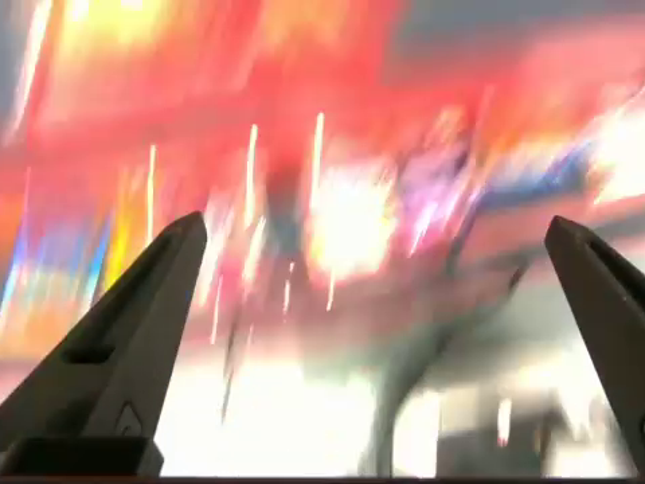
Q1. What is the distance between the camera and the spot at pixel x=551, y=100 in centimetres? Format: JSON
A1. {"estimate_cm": 25.6}

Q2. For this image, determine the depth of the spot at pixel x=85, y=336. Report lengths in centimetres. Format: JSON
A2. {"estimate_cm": 8.0}

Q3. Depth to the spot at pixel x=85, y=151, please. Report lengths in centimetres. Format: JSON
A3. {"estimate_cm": 22.8}

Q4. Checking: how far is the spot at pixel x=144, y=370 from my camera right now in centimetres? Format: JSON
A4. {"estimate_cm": 8.4}

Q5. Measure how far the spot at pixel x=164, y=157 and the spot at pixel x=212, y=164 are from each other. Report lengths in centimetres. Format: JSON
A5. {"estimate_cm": 2.4}

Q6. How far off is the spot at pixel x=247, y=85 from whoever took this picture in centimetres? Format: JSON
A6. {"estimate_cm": 22.4}

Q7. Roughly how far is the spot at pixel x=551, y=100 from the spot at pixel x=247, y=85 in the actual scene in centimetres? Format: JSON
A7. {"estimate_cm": 17.5}

